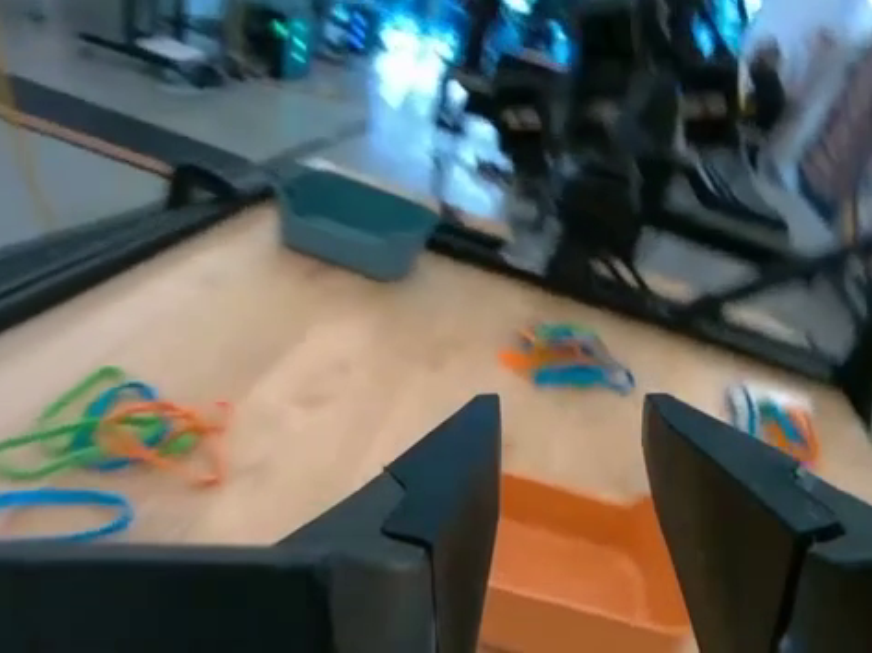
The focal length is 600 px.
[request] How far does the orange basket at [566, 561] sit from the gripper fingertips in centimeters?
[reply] Approx. 28.4 cm
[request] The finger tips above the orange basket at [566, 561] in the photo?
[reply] Yes
